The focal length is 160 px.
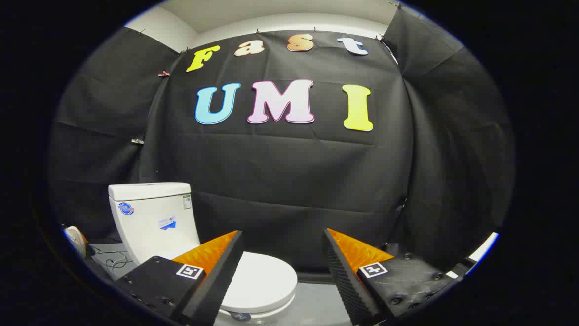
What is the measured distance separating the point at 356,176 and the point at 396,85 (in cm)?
72.0

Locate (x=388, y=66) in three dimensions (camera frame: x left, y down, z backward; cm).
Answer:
(-68.1, -76.1, -75.2)

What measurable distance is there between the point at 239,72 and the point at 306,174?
900 millimetres

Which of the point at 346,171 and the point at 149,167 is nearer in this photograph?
the point at 346,171

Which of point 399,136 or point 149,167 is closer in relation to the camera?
point 399,136

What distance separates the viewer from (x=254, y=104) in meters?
0.847

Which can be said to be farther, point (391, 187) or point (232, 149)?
point (232, 149)

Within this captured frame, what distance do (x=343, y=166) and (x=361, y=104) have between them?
1.298 feet

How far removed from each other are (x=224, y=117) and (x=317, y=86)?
0.569m

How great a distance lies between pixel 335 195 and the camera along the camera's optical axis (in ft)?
2.340

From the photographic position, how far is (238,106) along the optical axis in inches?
34.09

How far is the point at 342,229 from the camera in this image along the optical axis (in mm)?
682

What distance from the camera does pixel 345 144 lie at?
737 millimetres

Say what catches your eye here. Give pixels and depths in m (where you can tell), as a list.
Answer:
- pale grey floor [315, 303]
- thin dark cable [115, 264]
- white tank [152, 219]: 0.350 m
- dark cloth wall [280, 180]: 0.765 m
- toilet [171, 239]: 0.399 m

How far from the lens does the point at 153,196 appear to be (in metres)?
0.375

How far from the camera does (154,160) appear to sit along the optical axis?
948 millimetres

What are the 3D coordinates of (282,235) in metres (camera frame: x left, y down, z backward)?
(0.035, 0.414, -0.728)

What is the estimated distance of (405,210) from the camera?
0.617 metres
